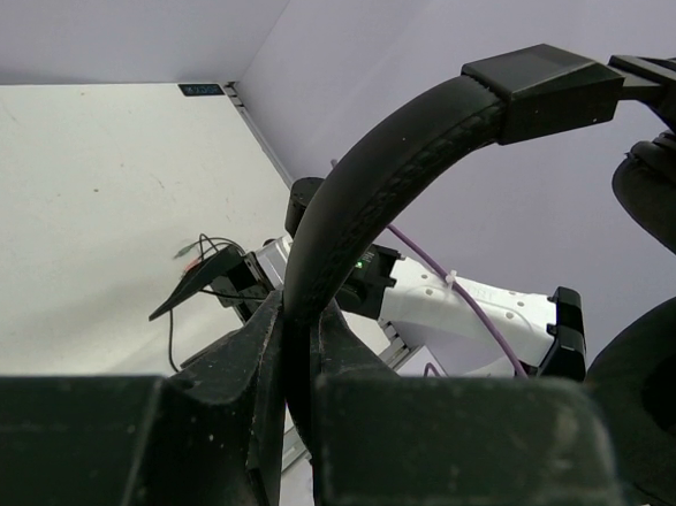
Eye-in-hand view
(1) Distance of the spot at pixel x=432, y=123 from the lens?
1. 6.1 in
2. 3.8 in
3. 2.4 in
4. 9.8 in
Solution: 2.
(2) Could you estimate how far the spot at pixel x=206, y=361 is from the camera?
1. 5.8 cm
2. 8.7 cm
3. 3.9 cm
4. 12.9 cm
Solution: 2.
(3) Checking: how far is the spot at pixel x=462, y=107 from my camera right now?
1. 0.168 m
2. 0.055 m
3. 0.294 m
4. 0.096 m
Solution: 4.
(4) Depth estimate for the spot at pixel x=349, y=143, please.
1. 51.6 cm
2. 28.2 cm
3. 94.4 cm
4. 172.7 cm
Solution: 3.
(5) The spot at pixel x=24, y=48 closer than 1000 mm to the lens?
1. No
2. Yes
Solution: 2.
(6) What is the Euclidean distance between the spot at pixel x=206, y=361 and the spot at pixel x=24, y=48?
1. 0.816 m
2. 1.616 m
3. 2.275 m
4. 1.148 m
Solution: 1.
